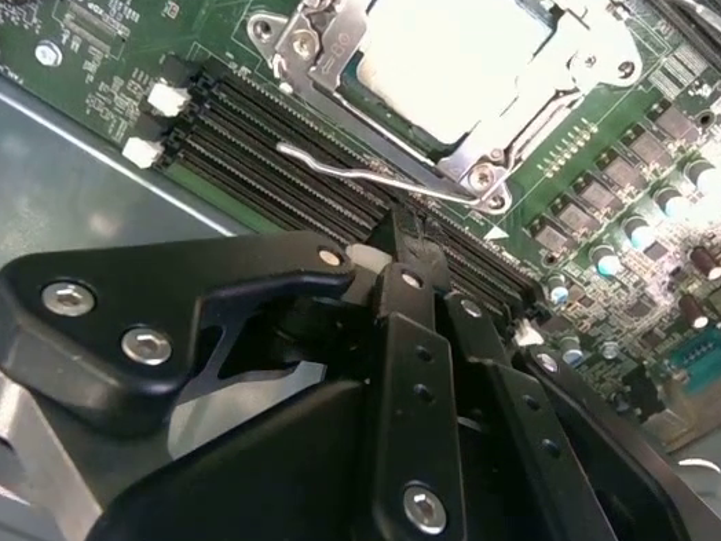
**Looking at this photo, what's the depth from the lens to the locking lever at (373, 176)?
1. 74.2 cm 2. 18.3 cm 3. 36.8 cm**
2

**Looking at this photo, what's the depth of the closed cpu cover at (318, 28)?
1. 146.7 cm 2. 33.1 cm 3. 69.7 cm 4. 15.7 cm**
4

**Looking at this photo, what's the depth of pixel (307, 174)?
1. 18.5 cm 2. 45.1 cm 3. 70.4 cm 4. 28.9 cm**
1

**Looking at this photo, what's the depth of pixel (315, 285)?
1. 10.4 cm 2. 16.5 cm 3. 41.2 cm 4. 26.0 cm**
1

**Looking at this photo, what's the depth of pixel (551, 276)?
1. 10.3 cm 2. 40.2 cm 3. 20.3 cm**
3

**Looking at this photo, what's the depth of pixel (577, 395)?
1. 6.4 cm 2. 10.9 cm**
2

